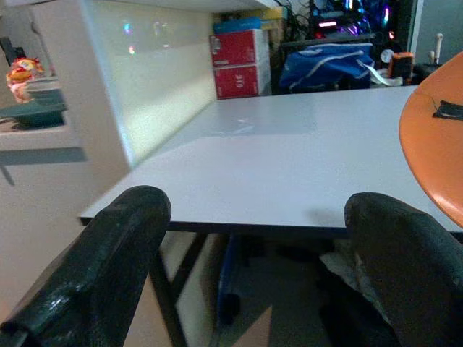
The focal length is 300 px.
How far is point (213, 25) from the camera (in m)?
1.009
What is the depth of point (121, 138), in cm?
52.0
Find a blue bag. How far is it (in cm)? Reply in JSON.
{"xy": [322, 64], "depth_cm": 94.4}
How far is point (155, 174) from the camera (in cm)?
49.3
